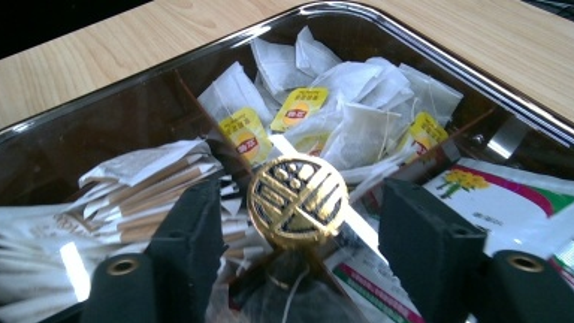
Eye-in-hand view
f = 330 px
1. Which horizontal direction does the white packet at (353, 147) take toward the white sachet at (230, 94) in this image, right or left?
left
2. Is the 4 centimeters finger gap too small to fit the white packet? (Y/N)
N
